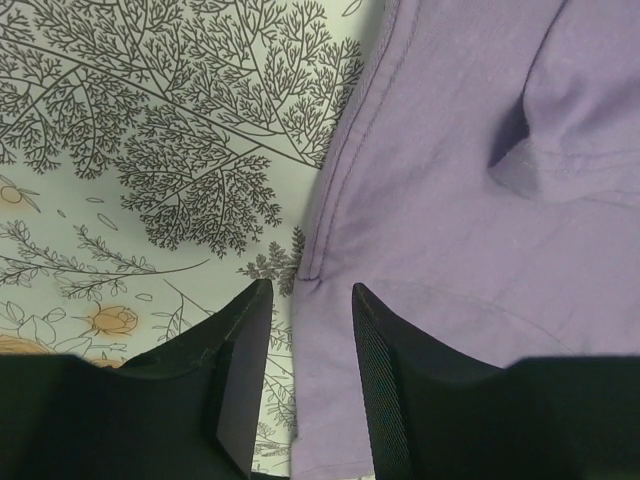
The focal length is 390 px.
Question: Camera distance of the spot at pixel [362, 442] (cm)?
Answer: about 25.5 cm

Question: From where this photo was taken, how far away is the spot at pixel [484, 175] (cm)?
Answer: about 15.7 cm

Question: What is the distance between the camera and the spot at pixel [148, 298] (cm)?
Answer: about 17.3 cm

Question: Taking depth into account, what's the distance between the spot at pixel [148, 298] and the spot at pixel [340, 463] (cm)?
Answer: about 18.0 cm

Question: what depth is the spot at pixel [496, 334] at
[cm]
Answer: about 21.0 cm

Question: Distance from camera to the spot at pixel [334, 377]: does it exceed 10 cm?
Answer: yes

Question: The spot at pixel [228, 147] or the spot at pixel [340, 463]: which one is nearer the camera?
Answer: the spot at pixel [228, 147]

